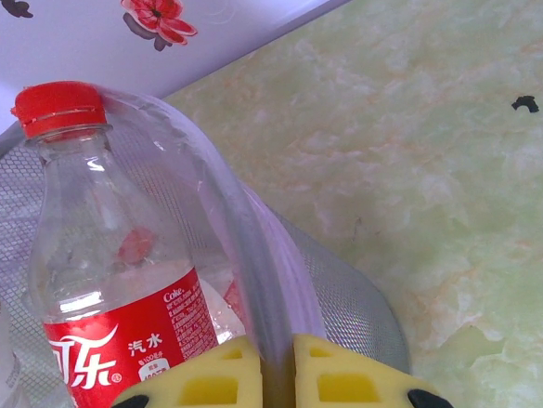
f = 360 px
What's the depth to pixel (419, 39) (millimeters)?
403 millimeters
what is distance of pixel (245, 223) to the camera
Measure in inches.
3.6 inches
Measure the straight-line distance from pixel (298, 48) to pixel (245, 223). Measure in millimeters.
455 millimeters
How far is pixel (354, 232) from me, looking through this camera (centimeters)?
37.3 centimeters
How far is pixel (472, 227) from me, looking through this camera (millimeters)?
319 millimeters
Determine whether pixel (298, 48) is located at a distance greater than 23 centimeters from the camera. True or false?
true
